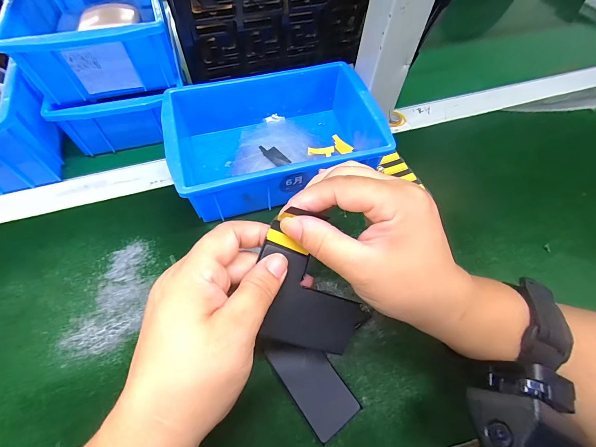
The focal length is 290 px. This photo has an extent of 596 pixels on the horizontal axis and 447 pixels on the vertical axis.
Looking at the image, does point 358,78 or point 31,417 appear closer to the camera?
point 31,417

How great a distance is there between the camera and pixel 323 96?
349 mm

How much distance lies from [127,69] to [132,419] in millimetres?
292

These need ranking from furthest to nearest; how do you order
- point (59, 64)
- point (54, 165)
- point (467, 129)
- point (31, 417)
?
point (467, 129)
point (54, 165)
point (59, 64)
point (31, 417)

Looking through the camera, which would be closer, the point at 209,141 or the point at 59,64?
the point at 59,64

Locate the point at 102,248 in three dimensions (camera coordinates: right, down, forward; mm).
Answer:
(-181, 23, 269)

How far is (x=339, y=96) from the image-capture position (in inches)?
13.39

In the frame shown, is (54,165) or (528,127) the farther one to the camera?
(528,127)

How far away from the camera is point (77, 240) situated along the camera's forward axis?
10.79 inches

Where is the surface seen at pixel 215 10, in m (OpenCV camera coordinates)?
(-0.075, -0.194, 0.265)

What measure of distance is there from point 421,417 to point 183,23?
1.236 feet

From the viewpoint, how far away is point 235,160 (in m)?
0.319

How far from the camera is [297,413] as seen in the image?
20.6 centimetres

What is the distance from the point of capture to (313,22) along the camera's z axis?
1.014ft

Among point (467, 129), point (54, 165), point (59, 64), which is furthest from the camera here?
point (467, 129)

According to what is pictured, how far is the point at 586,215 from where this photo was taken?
299 mm

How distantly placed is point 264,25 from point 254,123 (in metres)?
0.097

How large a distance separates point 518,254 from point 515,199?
6.6 centimetres

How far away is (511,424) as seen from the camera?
0.448 feet

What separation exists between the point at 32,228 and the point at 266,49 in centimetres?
29.9

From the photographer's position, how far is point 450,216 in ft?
0.987

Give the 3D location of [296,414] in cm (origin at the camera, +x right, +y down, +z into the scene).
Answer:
(-0.1, 13.5, 20.6)

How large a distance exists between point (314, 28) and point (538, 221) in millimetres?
313
